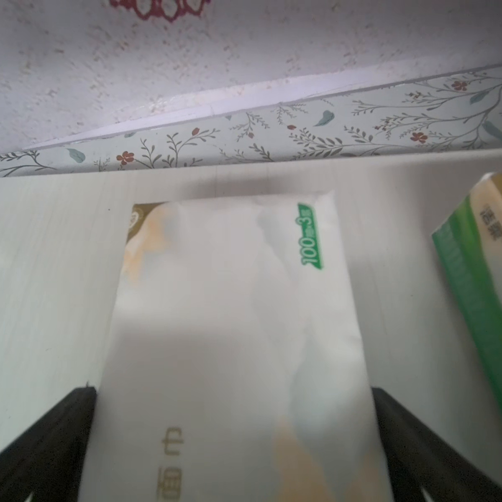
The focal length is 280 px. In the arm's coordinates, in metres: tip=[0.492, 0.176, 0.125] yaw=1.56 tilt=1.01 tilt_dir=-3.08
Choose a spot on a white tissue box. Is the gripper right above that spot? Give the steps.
White tissue box: at (232, 304)
Going straight down, the gripper lands at: (239, 411)
Gap right in the picture ≈ 0.003 m
Gap up in the picture ≈ 0.028 m
Picture right, in the arm's axes = (cos(yaw), sin(yaw)) = (cos(1.56), sin(1.56)) = (0.011, 1.000)
Picture up, in the arm's axes = (-sin(yaw), cos(yaw)) = (-1.000, 0.011)
Move = gap right × picture right + gap up × picture up = 0.003 × (0.011, 1.000) + 0.028 × (-1.000, 0.011) = (-0.028, 0.003) m
New position = tip + move = (0.492, 0.176) + (-0.028, 0.003) = (0.464, 0.179) m
Length of the move = √((-0.028)² + 0.003²) = 0.028 m
Lined up (within 0.02 m)? 0.028 ≥ 0.02, so no
